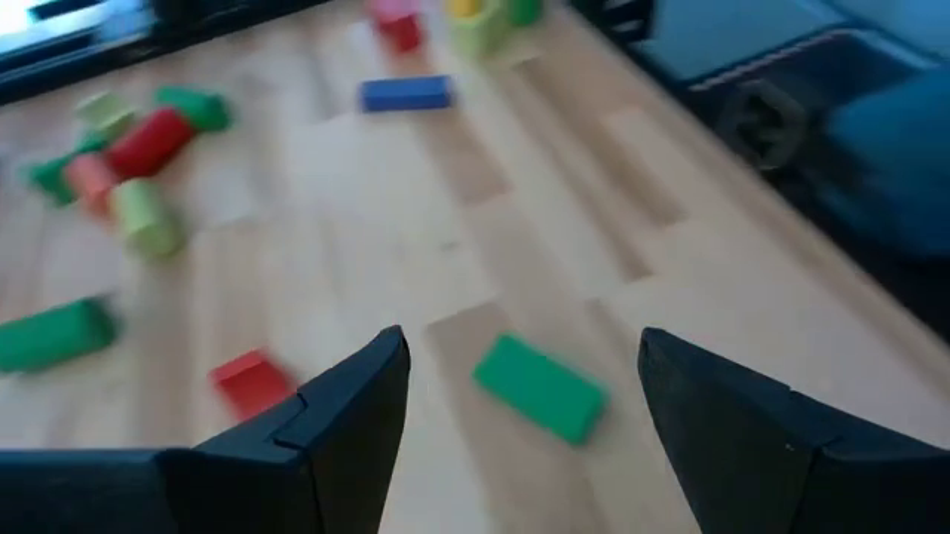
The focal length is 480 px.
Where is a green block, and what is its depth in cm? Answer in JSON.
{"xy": [541, 387], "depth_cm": 23.1}
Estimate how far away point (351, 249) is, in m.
0.32
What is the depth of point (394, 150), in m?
0.37
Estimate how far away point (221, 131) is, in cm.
41.3
